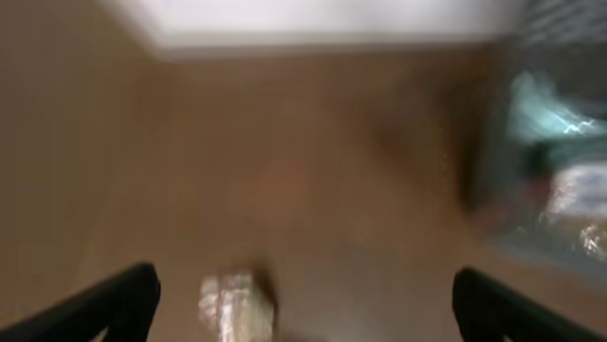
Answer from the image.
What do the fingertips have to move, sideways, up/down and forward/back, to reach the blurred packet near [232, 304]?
100 mm to the left, 278 mm down and 229 mm forward in the hand's frame.
